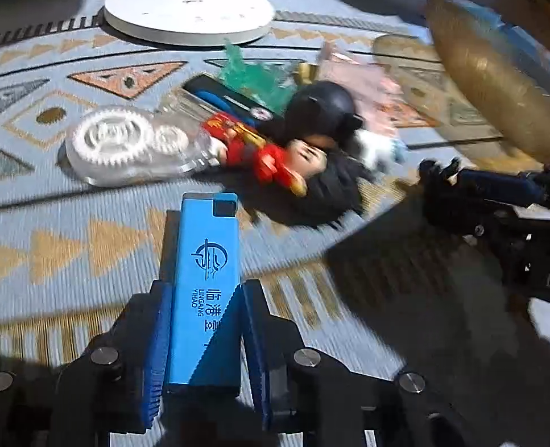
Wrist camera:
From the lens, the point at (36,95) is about 173mm away.
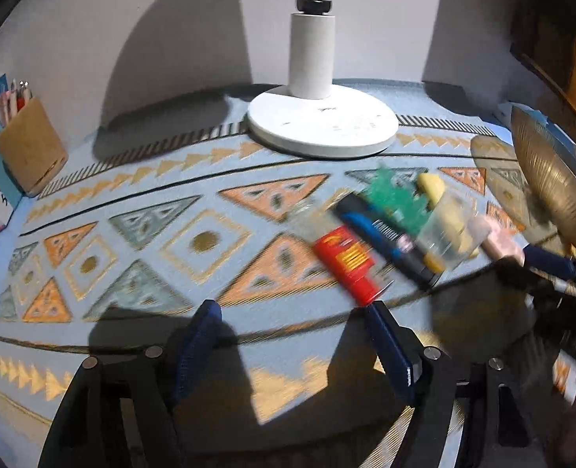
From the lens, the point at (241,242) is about 147mm away.
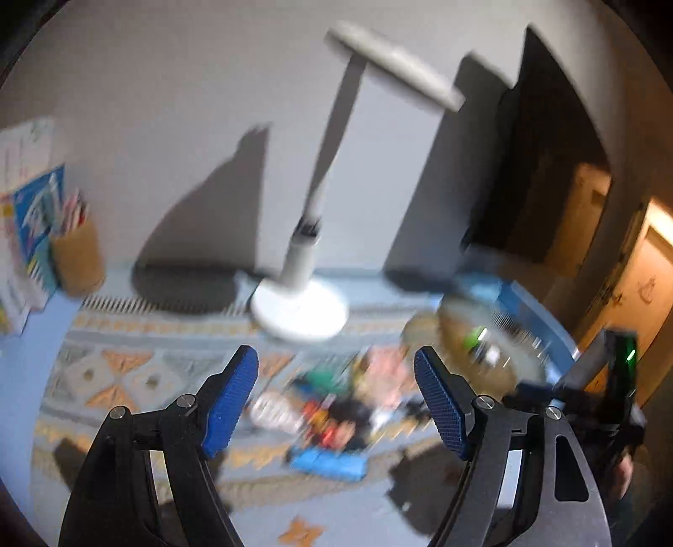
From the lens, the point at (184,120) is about 279mm away.
